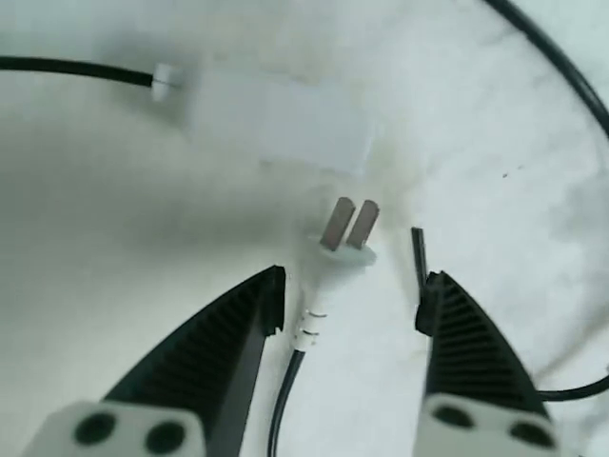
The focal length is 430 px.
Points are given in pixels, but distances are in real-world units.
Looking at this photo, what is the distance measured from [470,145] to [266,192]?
3.33 inches

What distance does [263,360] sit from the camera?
0.151 metres

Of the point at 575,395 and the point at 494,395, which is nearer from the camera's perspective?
the point at 494,395

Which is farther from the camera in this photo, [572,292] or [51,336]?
[572,292]

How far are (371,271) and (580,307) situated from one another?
10.7 centimetres

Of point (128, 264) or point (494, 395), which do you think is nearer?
point (494, 395)

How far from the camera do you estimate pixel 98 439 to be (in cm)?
7.0

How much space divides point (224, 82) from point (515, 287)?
0.144m

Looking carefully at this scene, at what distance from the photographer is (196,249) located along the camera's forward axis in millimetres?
141

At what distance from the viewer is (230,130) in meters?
0.124

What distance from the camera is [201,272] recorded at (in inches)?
5.60

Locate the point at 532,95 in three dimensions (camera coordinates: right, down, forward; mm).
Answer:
(96, -52, 179)

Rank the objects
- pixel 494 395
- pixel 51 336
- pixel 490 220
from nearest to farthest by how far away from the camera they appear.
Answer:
pixel 494 395
pixel 51 336
pixel 490 220

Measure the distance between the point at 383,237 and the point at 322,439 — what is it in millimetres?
78

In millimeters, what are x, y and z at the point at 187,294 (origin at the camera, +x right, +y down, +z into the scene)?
(-37, 24, 142)

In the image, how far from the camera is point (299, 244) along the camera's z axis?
0.152m

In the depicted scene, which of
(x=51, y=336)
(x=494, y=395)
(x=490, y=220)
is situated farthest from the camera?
(x=490, y=220)

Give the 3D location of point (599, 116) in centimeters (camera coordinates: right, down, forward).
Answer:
(12.8, -4.5, 18.4)

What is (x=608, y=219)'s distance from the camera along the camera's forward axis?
0.195m

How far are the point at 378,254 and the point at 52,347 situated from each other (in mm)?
111

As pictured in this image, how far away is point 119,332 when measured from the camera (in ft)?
0.447

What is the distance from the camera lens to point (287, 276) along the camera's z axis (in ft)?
0.499

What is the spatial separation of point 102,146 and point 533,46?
0.169 meters
